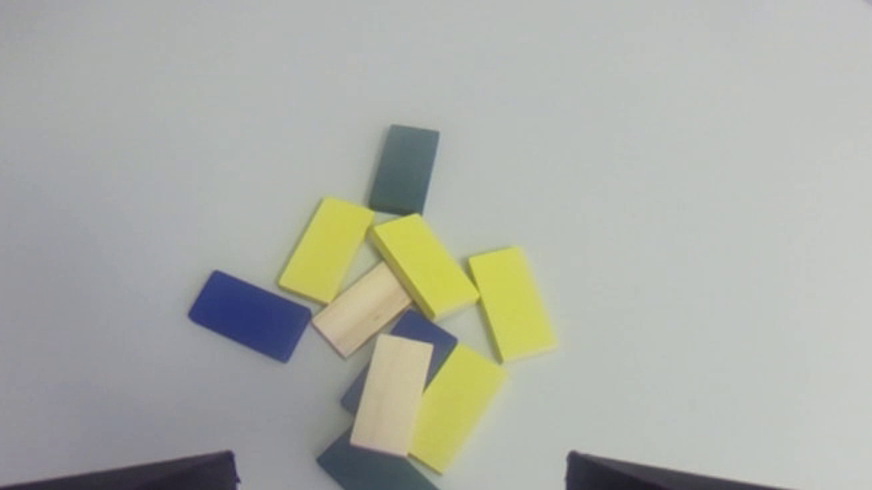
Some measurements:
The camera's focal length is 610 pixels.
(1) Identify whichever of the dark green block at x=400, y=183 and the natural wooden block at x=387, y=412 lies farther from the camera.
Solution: dark green block
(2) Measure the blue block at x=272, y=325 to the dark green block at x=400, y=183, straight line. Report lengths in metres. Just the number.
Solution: 0.075
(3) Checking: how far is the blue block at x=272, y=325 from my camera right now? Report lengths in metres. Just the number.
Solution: 0.214
